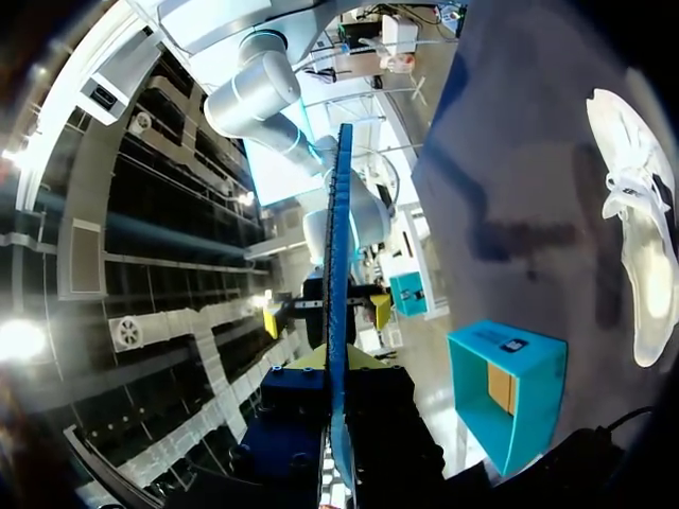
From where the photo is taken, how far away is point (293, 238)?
7015 millimetres

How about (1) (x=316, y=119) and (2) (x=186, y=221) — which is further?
(2) (x=186, y=221)

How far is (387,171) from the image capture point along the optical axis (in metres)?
3.483

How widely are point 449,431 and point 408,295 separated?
13.509 feet

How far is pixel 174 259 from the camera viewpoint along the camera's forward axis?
4071mm

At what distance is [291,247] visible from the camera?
707.2cm

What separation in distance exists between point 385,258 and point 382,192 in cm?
130.2

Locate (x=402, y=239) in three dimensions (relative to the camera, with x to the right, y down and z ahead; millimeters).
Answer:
(487, -155, 1629)

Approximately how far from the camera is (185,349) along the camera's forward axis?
12.652ft

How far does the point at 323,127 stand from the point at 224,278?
4.735 metres

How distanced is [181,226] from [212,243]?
3.675 ft

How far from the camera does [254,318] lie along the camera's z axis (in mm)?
6704

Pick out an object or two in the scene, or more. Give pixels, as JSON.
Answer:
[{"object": "shoe", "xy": [637, 244]}, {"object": "insole", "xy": [337, 266]}]

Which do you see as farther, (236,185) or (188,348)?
(236,185)

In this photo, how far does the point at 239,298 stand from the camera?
6233 millimetres

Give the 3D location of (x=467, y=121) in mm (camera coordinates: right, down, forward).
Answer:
(314, -336, 400)

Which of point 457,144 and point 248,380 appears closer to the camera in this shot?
point 457,144

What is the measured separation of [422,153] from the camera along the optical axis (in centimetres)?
74.3
